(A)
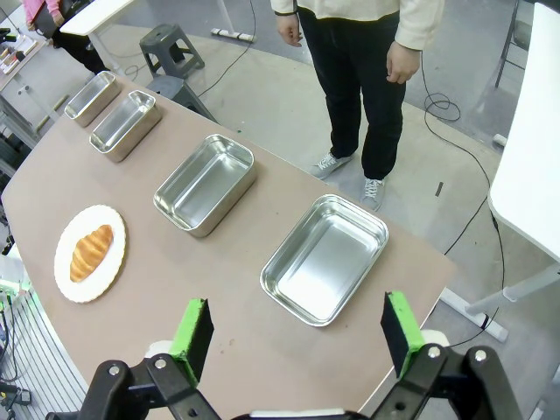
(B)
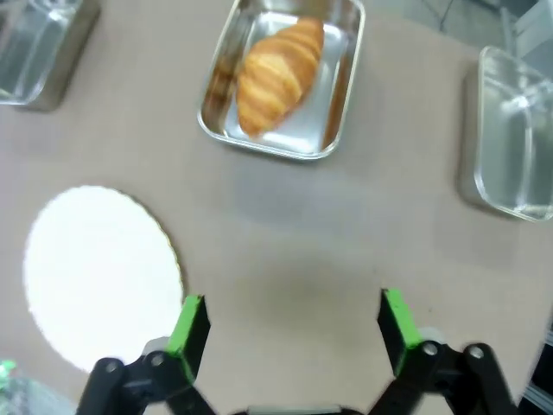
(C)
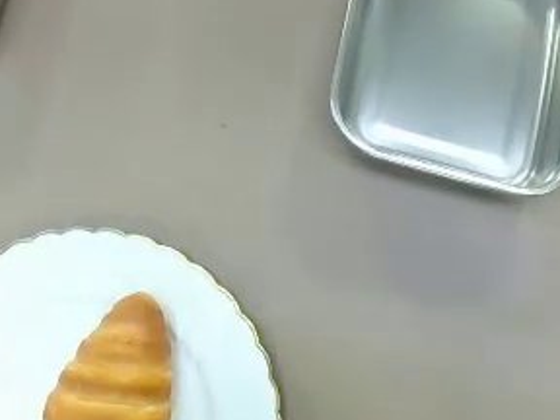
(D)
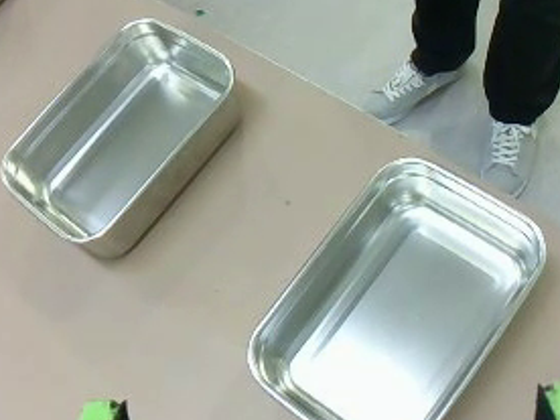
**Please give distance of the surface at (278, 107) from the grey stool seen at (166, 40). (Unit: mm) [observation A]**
925 millimetres

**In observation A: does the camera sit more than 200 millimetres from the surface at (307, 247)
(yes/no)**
yes

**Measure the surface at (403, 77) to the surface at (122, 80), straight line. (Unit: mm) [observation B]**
326 millimetres

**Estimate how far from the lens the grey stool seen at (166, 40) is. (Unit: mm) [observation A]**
1822 millimetres

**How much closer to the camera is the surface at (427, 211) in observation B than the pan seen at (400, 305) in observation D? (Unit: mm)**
200 millimetres

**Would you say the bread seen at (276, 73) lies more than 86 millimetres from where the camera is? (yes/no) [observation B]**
yes

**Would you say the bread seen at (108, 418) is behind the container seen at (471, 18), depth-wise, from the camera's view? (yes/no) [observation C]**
no

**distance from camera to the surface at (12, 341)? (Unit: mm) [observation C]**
382 millimetres

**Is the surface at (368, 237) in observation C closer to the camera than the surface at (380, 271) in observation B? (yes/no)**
no

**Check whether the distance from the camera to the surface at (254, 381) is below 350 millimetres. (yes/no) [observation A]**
no

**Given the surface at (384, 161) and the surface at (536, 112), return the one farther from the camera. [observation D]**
the surface at (536, 112)

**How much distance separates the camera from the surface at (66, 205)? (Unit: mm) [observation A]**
685 millimetres

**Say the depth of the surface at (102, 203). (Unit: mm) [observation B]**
297 millimetres

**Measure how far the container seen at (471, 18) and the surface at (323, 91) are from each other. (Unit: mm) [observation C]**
100 millimetres

